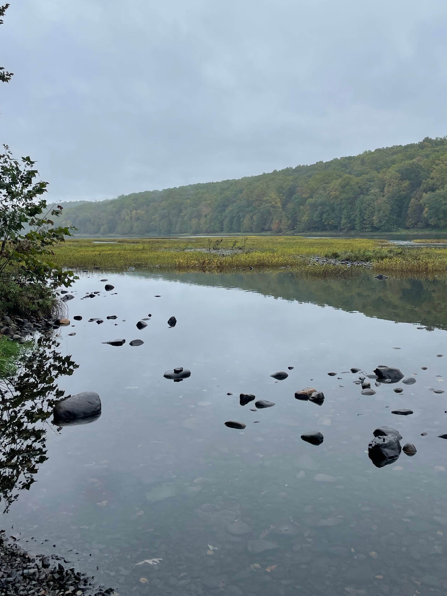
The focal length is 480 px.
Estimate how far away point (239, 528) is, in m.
6.27
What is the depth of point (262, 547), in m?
5.92
